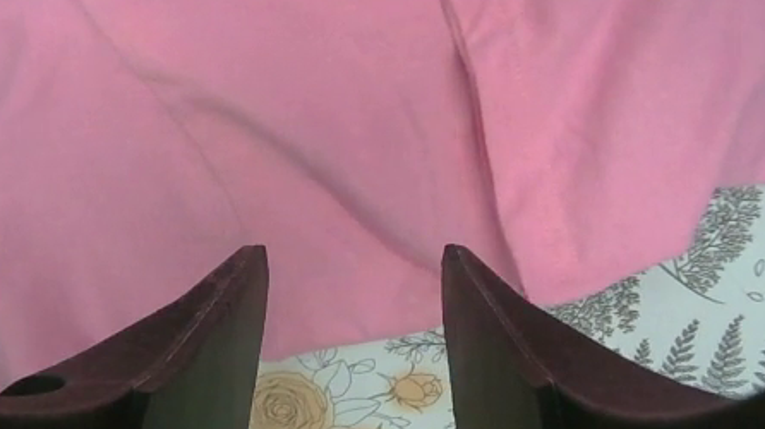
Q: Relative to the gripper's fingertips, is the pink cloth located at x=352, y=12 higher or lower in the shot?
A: higher
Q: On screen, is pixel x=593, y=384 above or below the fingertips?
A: below
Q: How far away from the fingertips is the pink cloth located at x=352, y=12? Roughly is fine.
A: 12 centimetres
